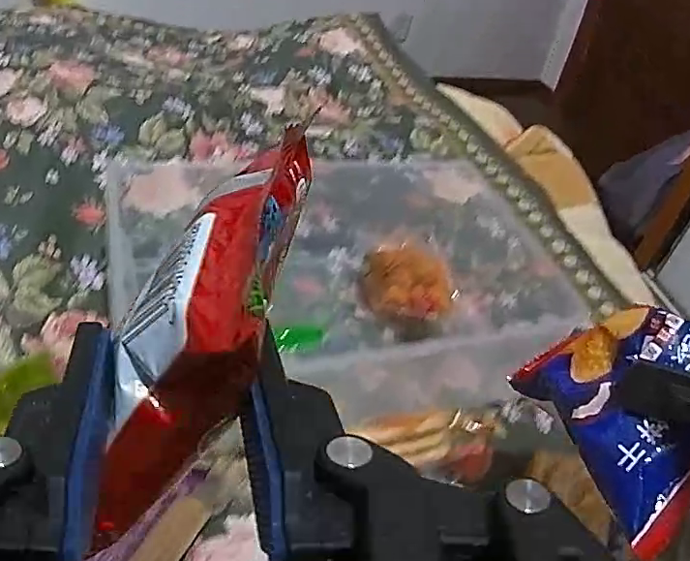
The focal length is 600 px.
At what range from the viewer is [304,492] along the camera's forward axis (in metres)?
0.08

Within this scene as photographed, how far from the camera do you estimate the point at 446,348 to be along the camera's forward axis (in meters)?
0.28

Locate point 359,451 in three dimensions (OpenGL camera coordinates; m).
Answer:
(0.003, -0.024, -0.081)

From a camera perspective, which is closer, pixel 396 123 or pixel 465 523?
pixel 465 523

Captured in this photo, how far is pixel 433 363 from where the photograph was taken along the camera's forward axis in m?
0.29

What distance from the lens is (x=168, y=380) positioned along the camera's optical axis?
0.296ft

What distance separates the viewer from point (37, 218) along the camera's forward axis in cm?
34.7

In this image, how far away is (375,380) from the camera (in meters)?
0.28

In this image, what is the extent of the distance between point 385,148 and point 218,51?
0.30m

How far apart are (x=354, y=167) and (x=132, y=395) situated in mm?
302

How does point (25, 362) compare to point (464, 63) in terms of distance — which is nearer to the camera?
point (25, 362)

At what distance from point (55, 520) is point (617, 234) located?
1893mm

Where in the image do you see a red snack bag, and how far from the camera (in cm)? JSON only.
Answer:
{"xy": [206, 327], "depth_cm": 9.1}

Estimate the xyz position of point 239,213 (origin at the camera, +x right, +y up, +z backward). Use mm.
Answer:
(-20, 12, -109)

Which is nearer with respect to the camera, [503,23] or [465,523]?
[465,523]

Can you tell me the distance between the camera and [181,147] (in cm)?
43.3

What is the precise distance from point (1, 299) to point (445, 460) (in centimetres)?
26.2

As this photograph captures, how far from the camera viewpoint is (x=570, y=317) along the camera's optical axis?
0.33 m
